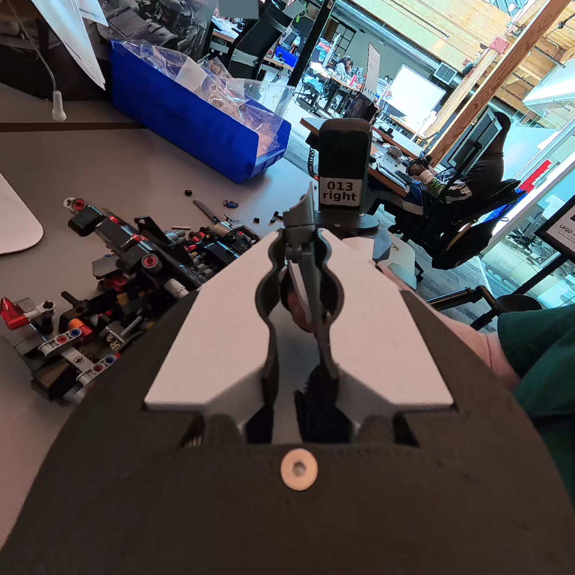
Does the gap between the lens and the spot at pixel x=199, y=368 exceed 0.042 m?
Yes.
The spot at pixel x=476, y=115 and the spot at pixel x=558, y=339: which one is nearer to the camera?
The spot at pixel x=558, y=339.
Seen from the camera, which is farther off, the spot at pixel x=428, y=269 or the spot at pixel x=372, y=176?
The spot at pixel x=428, y=269.
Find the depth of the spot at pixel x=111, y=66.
0.478 m.
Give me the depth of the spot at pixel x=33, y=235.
0.280 m.
